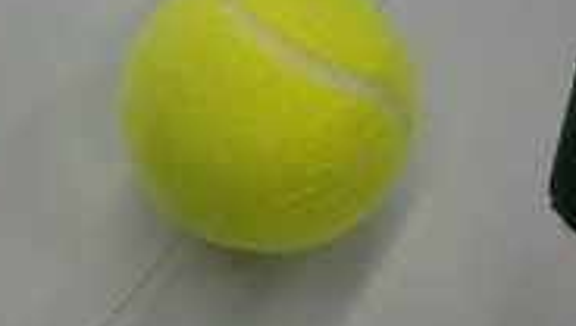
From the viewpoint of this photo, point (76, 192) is 18 cm away.
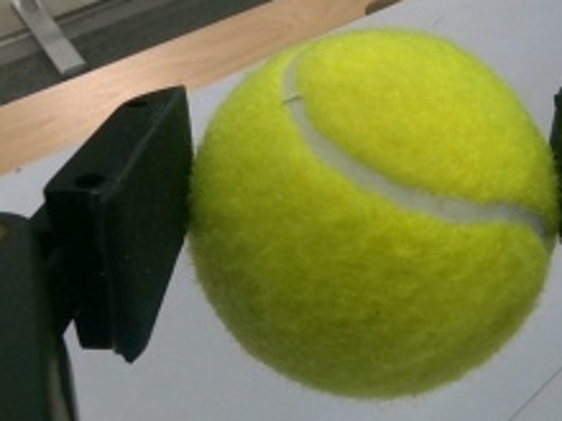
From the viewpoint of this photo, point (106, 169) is 8 cm away.
